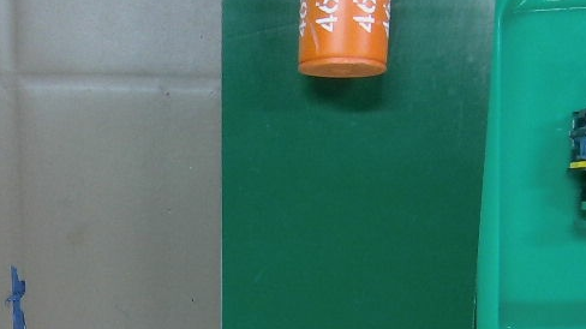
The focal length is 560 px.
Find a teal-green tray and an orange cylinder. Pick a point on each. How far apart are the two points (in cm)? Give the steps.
Teal-green tray: at (555, 267), depth ≈ 38.4 cm
Orange cylinder: at (345, 12), depth ≈ 26.7 cm
Offset across the image ≈ 20.9 cm
Depth offset = 38.4 - 26.7 = 11.7 cm
Total distance = √(offset across the image² + depth offset²) = √(20.9² + 11.7²) = 24.0 cm
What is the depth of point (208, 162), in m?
0.388
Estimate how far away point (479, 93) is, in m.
0.303
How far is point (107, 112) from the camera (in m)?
0.388
